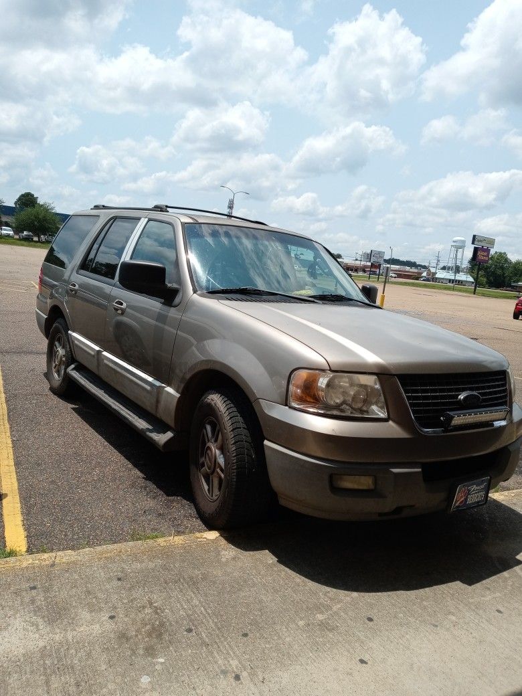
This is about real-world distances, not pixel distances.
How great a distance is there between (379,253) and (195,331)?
1151 inches

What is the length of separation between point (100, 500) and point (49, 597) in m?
1.15

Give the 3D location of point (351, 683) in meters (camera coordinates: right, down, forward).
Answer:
(0.34, 1.25, 2.29)

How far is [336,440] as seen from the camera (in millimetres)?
2832

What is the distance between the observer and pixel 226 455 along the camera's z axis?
323 cm

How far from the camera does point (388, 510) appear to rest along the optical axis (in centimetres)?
291

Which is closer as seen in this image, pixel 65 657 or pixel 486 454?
pixel 65 657

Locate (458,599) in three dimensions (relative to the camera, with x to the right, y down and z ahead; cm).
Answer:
(95, 121, 296)

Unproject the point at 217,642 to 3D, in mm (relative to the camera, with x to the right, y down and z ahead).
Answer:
(-175, 1174, 2457)

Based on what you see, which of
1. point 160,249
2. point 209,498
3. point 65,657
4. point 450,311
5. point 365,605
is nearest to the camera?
point 65,657

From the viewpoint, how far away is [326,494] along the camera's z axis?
2.89 m

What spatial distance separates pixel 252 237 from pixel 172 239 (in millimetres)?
592

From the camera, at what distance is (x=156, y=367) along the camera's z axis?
13.3 ft

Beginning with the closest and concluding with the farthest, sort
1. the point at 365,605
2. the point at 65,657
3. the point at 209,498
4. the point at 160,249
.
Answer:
the point at 65,657 < the point at 365,605 < the point at 209,498 < the point at 160,249

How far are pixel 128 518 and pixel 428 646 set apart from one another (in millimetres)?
1804

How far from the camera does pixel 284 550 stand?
329 cm

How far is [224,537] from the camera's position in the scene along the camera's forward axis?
132 inches

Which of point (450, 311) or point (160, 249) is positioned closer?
point (160, 249)

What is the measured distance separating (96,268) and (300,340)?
2.84 metres

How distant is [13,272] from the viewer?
23438 mm

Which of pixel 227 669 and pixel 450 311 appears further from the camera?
pixel 450 311

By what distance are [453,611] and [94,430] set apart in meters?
3.33

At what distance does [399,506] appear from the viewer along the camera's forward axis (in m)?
2.92
